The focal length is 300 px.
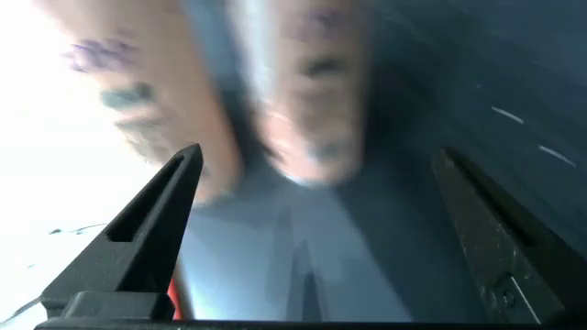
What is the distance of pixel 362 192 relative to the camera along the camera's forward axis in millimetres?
265

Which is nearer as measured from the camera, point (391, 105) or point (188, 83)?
point (188, 83)

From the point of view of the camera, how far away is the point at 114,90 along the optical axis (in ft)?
0.532

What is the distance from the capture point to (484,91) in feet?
0.858

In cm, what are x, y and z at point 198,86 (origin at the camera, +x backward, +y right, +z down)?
(-19.3, -5.9, -5.0)

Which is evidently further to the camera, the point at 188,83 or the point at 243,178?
the point at 243,178

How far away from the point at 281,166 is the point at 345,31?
128 mm

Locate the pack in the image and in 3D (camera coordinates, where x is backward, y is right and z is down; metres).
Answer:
(275, 92), at (-0.193, -0.010, -0.046)

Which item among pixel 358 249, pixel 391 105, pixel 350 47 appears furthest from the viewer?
pixel 391 105

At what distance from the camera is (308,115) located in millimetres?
204

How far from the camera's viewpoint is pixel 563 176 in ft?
0.746

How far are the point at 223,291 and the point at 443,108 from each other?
25.7cm

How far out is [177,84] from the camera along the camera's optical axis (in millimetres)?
179

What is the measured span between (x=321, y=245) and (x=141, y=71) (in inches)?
6.70

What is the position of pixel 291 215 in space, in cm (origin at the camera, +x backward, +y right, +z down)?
(-25.0, 0.0, 4.2)

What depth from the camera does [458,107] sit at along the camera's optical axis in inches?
11.15

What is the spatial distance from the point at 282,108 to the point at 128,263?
14.7cm

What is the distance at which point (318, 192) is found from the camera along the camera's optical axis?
264 millimetres
